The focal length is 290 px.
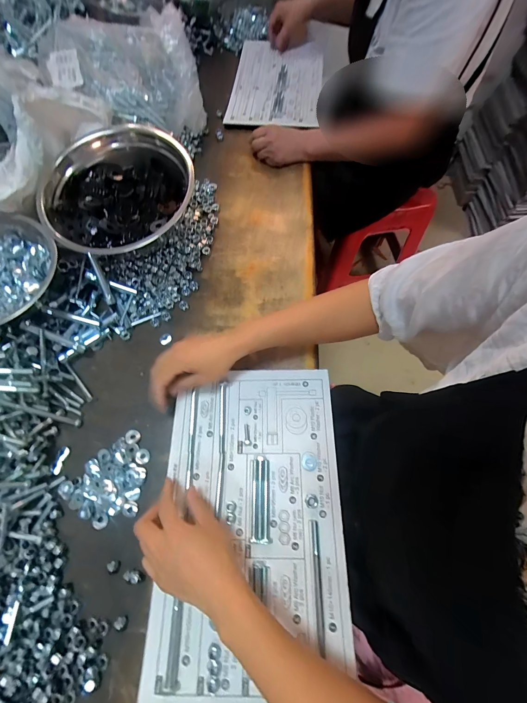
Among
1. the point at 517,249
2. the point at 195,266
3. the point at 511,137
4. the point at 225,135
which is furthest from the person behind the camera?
the point at 511,137

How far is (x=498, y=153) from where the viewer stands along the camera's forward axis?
4.630 feet

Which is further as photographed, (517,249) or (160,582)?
(160,582)

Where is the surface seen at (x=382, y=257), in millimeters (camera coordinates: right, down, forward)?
(626, -495, 1533)

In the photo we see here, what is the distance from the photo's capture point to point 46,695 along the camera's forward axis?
323mm

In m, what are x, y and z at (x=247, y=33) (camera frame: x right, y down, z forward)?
(-0.049, -0.969, 0.889)

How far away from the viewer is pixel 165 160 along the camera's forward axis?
0.525m

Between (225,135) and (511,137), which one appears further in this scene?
(511,137)

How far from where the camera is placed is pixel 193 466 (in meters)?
0.419

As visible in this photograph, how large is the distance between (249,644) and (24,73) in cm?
108.2

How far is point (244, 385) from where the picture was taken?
18.05 inches

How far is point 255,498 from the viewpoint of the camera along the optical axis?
400mm

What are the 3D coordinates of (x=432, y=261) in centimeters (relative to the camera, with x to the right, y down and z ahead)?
(18.6, -9.9, 32.1)

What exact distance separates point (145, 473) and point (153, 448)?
0.036m

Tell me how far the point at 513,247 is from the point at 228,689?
52.2 centimetres

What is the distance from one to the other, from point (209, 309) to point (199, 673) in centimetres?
48.1

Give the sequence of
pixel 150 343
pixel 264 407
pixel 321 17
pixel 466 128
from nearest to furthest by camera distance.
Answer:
pixel 264 407 → pixel 150 343 → pixel 321 17 → pixel 466 128

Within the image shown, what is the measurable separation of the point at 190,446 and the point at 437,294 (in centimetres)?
37.2

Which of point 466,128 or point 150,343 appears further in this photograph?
point 466,128

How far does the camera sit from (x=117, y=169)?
0.532 meters

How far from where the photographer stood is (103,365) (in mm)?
487

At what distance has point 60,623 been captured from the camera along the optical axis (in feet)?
1.145

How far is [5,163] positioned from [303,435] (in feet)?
2.098
